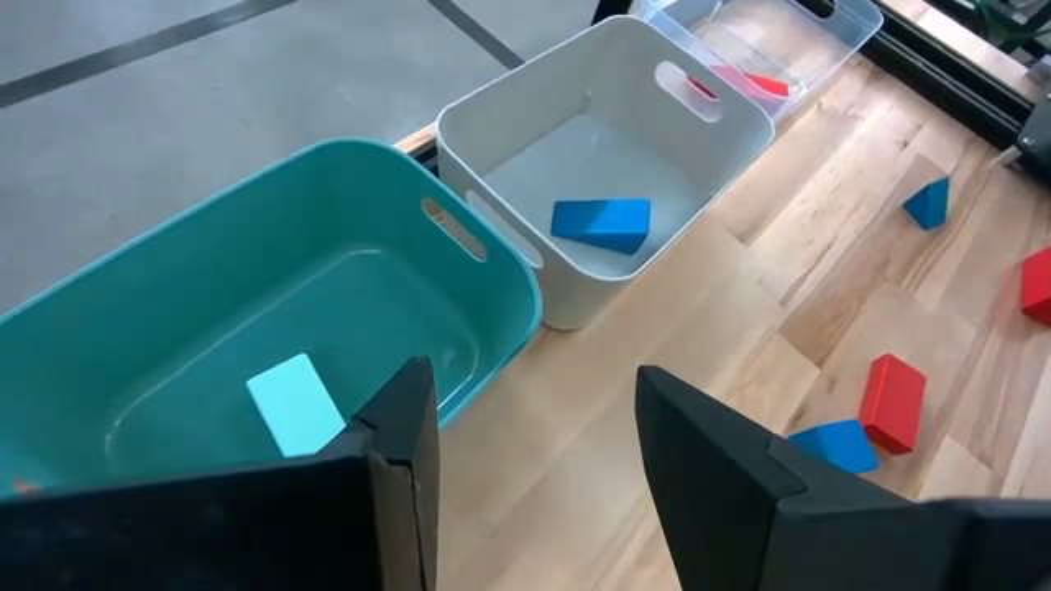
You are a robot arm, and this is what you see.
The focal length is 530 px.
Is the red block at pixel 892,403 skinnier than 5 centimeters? Yes.
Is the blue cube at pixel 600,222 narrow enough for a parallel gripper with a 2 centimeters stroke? No.
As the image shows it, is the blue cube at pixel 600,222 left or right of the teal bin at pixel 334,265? Right.
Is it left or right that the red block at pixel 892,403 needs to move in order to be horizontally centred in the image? Left.
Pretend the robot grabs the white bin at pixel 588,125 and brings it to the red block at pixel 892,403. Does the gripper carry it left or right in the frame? Right.
